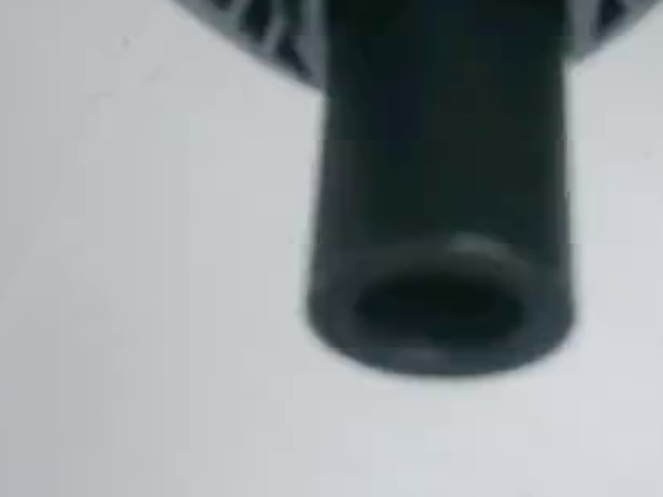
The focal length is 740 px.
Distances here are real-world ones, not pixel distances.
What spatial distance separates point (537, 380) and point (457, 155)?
23.9 cm

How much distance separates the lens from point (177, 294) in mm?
294

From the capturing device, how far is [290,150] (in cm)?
29.0

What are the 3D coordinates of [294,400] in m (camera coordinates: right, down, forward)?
(-0.014, 0.060, 0.299)

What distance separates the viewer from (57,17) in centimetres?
28.1

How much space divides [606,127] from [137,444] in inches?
8.87

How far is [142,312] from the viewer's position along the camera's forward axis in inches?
11.56

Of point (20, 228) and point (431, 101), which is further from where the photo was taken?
point (20, 228)

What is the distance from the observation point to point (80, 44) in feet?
0.927

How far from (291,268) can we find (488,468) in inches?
4.46

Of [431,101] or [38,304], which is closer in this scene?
[431,101]

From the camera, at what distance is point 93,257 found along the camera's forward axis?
291mm

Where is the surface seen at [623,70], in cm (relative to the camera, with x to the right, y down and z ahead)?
(12.0, -7.3, 29.4)

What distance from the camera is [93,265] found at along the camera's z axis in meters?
0.291

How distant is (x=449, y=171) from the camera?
8.4cm

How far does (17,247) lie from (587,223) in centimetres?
22.5

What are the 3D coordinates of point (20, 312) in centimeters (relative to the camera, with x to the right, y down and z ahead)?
(-11.8, 2.4, 29.1)

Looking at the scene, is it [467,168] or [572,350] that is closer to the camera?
[467,168]

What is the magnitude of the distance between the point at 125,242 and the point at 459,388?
14.4cm

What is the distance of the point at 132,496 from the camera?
299 millimetres
